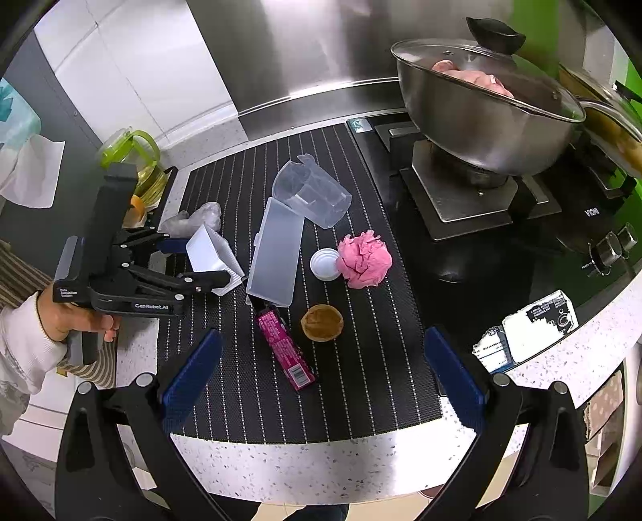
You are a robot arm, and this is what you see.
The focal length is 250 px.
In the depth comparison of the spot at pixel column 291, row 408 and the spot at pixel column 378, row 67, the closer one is the spot at pixel column 291, row 408.
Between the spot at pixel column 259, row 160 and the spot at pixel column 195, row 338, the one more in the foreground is the spot at pixel column 195, row 338.
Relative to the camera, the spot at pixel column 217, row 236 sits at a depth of 10.4 in.
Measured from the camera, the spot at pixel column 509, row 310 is 7.3 in away.
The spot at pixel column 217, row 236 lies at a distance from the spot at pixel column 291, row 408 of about 7.8 in.
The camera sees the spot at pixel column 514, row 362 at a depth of 6.4 in.
